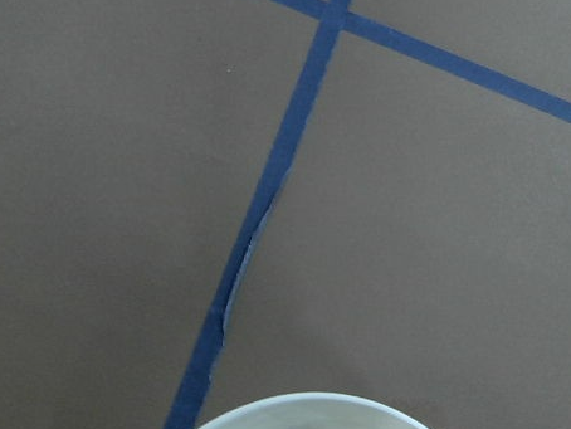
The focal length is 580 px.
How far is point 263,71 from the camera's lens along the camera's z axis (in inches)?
9.60

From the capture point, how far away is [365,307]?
8.86 inches

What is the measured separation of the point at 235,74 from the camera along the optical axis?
0.792 ft

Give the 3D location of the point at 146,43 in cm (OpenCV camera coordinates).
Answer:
(-5.6, -6.9, 23.8)

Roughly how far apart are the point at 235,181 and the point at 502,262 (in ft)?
0.38

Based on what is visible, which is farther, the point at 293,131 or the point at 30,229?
the point at 293,131

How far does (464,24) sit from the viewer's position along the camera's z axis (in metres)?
0.27

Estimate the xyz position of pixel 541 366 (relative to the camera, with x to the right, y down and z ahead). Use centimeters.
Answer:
(10.2, 6.1, 23.0)

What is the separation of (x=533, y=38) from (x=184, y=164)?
0.571ft

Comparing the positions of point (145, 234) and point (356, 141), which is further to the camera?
point (356, 141)

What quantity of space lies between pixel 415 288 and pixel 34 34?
7.08 inches

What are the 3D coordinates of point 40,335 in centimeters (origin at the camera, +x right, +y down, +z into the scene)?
(-8.4, 4.1, 20.5)

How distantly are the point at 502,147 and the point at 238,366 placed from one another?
0.15 meters

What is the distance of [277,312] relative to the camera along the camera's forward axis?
21.9 centimetres

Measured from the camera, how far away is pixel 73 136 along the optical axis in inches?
8.81

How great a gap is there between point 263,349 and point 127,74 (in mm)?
119

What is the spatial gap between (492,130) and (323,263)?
9.9 centimetres

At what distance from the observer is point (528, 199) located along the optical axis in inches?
9.78

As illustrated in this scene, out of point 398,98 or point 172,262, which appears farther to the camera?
point 398,98

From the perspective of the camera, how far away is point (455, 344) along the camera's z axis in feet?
0.74

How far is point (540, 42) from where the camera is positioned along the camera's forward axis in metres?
0.27
